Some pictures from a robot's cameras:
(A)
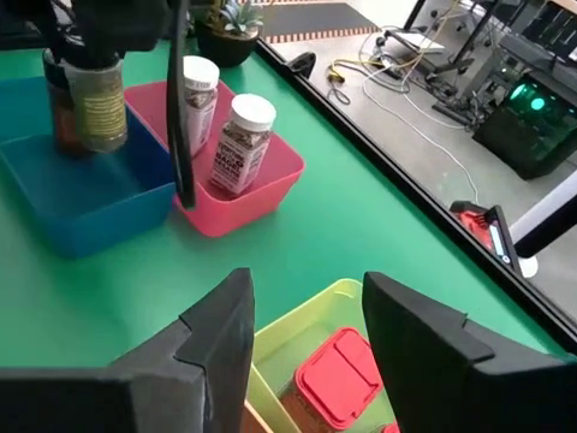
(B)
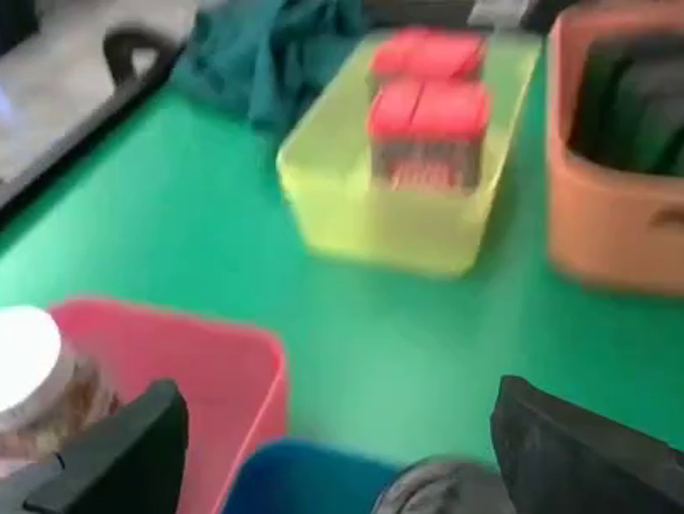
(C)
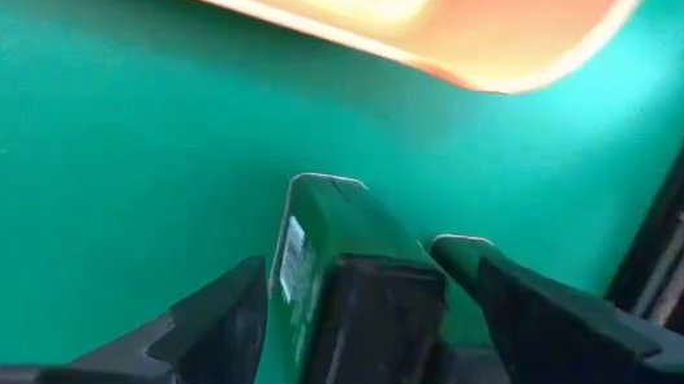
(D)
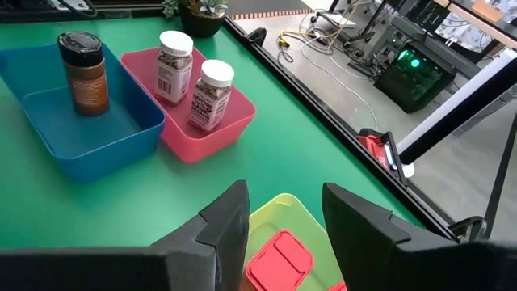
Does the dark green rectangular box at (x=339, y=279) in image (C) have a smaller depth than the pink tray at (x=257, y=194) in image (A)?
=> Yes.
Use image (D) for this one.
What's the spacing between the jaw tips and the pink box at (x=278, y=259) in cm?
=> 16.3 centimeters.
